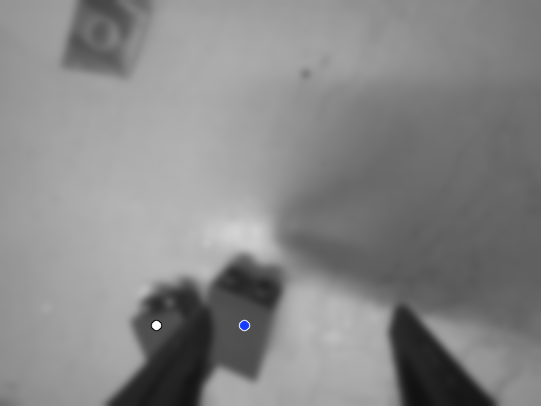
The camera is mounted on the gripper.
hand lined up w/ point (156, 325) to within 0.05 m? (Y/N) N
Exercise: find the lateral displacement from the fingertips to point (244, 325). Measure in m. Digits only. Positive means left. +0.027
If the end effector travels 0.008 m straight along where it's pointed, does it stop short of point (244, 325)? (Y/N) Y
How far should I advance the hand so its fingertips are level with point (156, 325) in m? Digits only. 0.026
